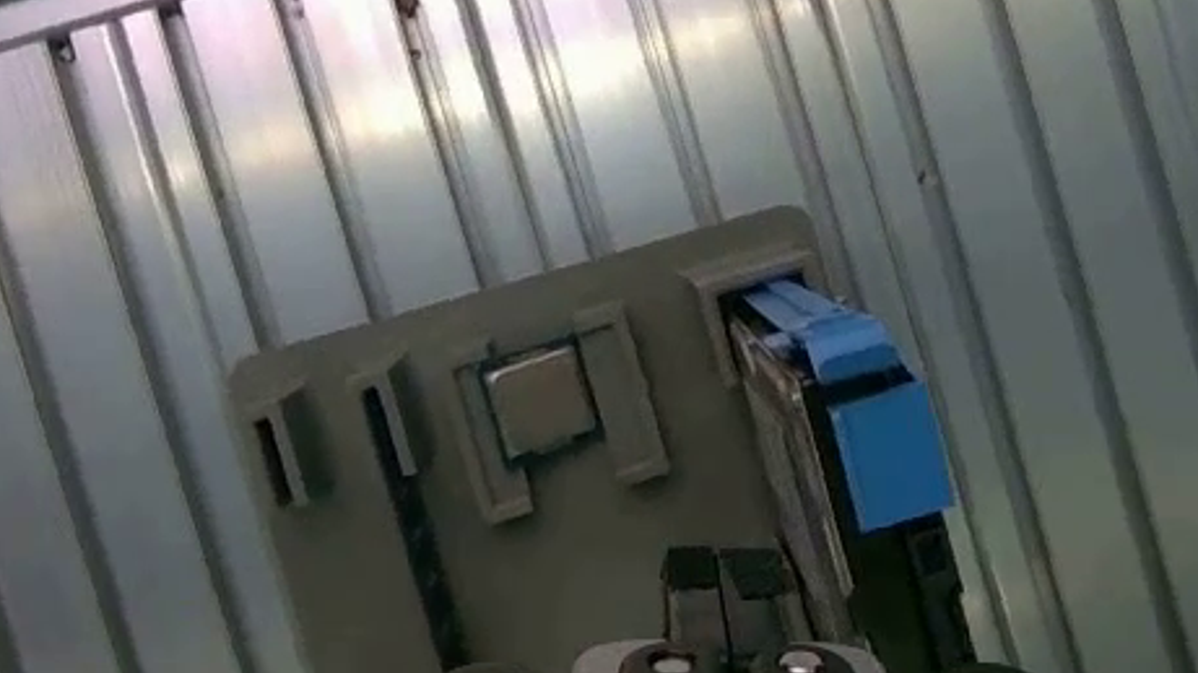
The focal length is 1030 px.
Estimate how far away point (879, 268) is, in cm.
36.8
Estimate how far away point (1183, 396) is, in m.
0.372
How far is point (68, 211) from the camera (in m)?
0.357
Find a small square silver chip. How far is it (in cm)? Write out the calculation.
Location: (536, 398)
Edge pixels: (527, 353), (555, 451)
Apparent size = sqrt((555 - 527)^2 + (451 - 353)^2) = 102 px
Physical size: about 3.4 cm
Distance from the camera = focal length * physical size / apparent size = 1030 * 3.4 / 102 = 34.3 cm
